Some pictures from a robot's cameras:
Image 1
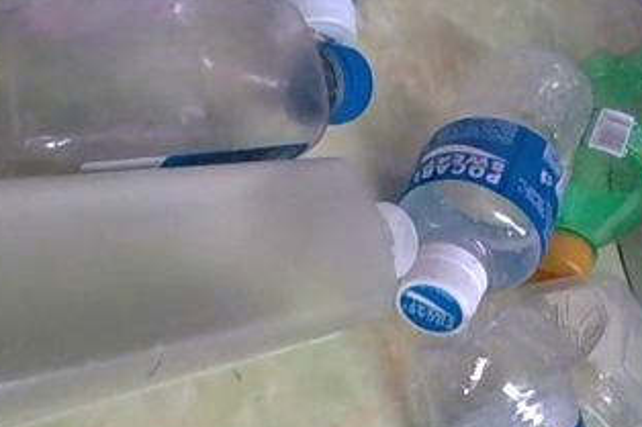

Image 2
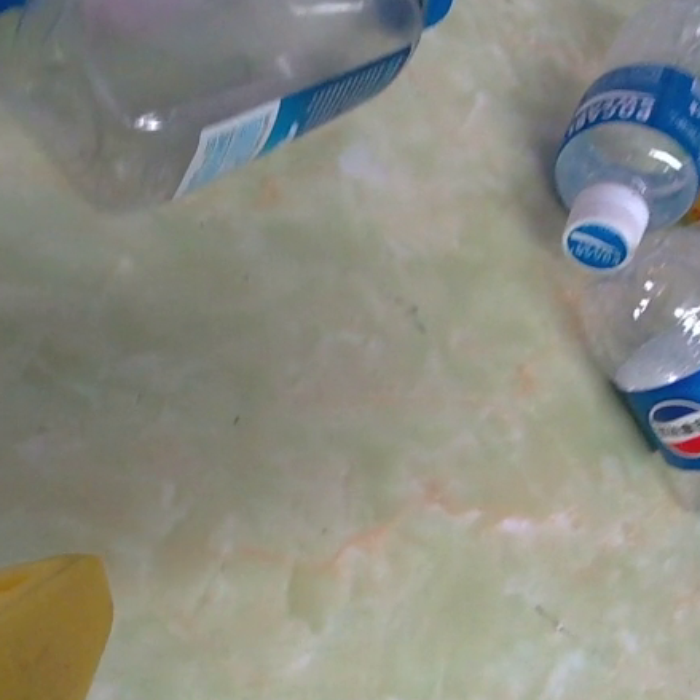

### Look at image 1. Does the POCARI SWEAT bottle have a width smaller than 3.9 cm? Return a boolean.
False

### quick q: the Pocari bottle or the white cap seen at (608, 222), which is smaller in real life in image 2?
The white cap

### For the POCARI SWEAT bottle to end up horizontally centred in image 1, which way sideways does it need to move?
Left

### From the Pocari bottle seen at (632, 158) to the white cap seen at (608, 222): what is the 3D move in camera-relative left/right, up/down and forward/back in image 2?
1.3 cm left / 2.8 cm down / 1.1 cm back

